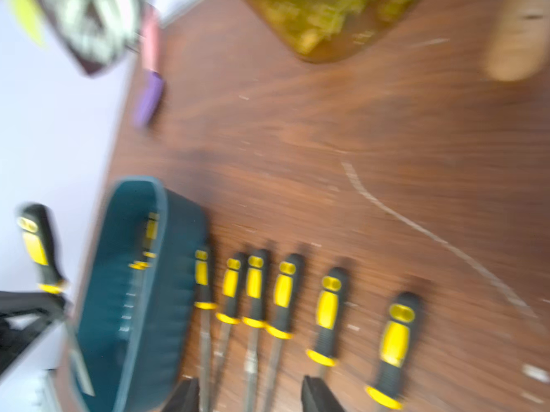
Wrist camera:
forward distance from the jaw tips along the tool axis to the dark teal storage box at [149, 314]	147mm
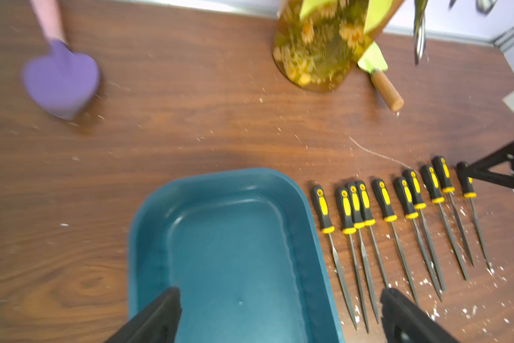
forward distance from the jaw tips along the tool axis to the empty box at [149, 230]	95mm
